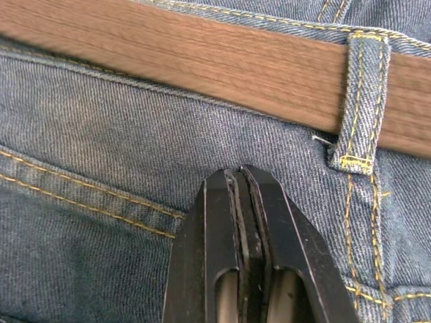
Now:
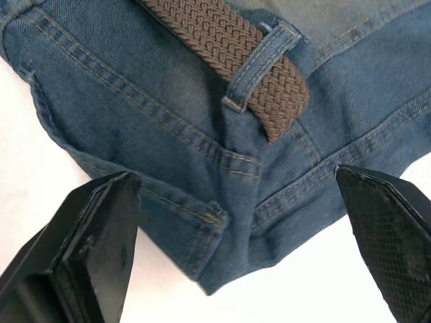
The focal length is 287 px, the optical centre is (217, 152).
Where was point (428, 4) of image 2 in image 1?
out of view
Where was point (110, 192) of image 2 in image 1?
on the gripper
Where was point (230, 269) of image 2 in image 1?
out of view
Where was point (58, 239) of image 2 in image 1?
on the gripper
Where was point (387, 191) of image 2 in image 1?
on the gripper
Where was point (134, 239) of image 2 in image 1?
on the gripper
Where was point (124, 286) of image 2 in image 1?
on the gripper
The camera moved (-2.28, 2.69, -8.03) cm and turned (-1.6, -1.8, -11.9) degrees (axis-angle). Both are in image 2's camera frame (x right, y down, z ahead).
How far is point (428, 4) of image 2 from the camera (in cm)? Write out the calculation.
In image 1: out of view, so can't triangulate
Estimated depth ≈ 18.7 cm
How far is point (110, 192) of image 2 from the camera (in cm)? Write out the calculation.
In image 1: it moves with the camera, so can't triangulate
Estimated depth ≈ 7.6 cm
